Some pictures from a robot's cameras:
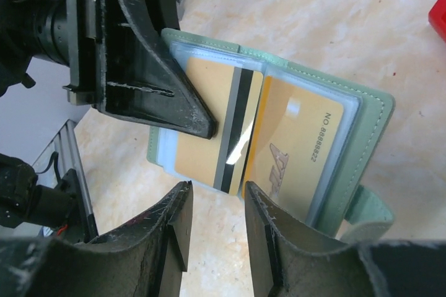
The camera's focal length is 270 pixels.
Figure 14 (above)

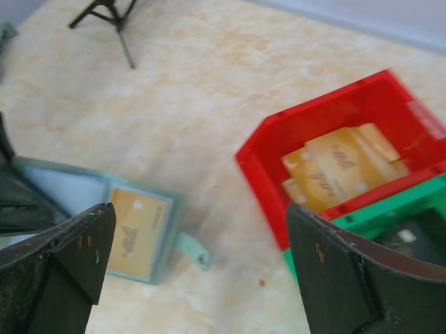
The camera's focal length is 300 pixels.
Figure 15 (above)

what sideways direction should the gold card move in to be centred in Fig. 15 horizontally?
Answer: Right.
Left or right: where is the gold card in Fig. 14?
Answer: Right.
